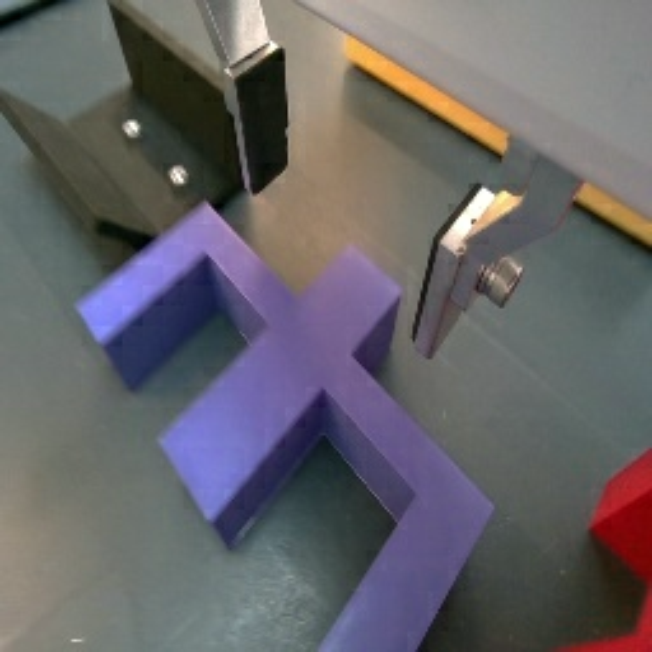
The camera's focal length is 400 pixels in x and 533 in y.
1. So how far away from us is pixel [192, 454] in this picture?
13.6 cm
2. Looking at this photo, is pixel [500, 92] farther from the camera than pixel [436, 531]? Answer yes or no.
No
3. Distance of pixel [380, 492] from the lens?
15.4 cm
